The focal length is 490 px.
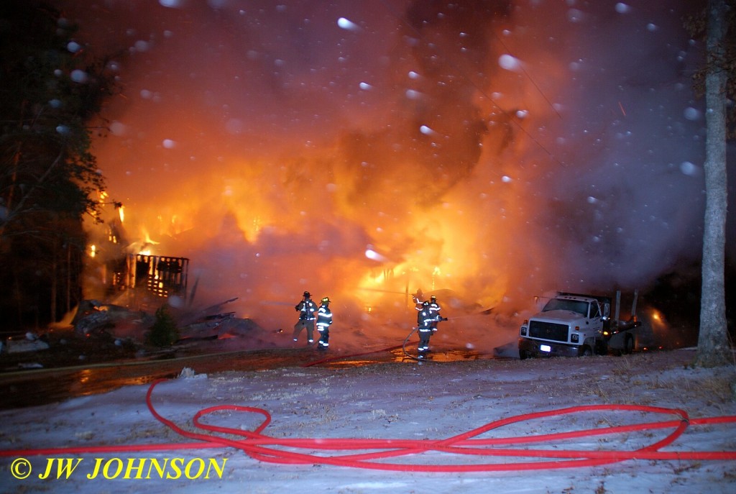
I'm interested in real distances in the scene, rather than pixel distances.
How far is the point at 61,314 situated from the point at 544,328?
16883 mm

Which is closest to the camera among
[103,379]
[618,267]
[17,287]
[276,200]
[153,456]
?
[153,456]

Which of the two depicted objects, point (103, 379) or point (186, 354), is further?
point (186, 354)

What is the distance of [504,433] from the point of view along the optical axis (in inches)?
175

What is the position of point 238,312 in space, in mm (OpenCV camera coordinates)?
(-5023, 2546, 18984)

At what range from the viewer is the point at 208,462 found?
4.07 m

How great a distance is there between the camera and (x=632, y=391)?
5891 millimetres

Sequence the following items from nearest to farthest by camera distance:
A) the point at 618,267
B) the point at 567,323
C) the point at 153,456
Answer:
the point at 153,456
the point at 567,323
the point at 618,267

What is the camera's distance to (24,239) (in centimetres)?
1605

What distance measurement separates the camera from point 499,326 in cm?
2084

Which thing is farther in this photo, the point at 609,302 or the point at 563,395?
the point at 609,302

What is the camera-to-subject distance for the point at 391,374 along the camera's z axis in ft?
29.7

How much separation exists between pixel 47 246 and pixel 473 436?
17.7 meters

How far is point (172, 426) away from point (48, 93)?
36.0 ft

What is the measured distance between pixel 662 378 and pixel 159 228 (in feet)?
85.7

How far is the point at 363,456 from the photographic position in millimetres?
3840

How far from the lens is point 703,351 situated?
24.8ft

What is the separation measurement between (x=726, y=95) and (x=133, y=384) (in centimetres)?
1166

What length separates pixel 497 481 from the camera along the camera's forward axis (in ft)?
10.9

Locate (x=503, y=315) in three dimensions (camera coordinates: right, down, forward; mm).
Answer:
(5969, 3008, 21484)

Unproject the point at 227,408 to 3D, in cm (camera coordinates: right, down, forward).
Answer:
(-170, 195, 588)

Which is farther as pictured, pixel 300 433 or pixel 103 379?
pixel 103 379

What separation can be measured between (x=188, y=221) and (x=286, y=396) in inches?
834
